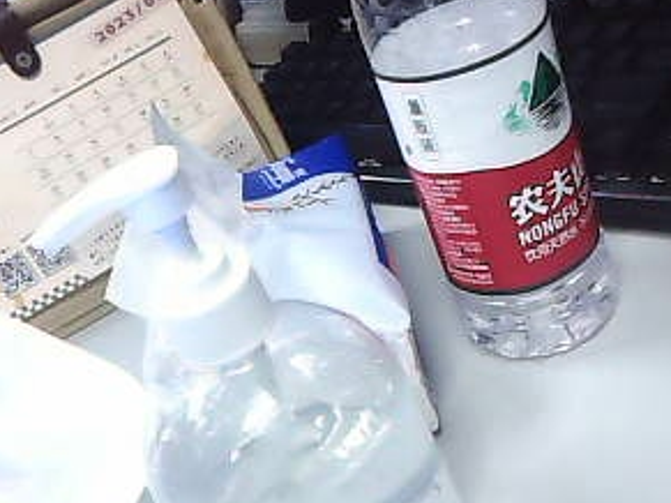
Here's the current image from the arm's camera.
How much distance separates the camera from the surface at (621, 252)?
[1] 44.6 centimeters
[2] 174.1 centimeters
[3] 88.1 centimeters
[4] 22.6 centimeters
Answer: [1] 44.6 centimeters
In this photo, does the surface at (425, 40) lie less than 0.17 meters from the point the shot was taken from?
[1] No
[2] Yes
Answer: [1] No
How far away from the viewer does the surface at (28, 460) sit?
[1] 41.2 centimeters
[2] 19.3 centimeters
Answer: [1] 41.2 centimeters
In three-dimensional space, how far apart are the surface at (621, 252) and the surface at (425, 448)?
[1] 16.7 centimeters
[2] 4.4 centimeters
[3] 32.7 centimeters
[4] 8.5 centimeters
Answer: [1] 16.7 centimeters
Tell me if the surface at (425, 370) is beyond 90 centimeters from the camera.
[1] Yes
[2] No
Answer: [2] No
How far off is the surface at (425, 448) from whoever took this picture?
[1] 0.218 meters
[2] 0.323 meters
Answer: [2] 0.323 meters
